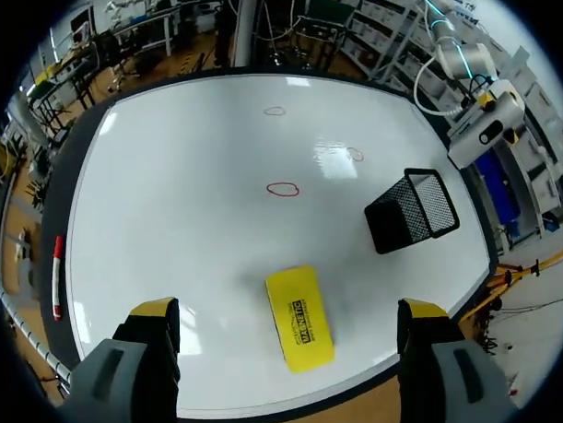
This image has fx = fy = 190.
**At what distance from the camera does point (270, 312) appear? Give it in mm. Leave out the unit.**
188

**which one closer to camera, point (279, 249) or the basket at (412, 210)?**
basket at (412, 210)

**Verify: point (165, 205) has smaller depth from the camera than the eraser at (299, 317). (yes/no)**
no

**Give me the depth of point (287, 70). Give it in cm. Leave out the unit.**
38.9

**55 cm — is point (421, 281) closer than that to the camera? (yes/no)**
yes

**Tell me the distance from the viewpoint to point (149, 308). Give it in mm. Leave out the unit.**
70

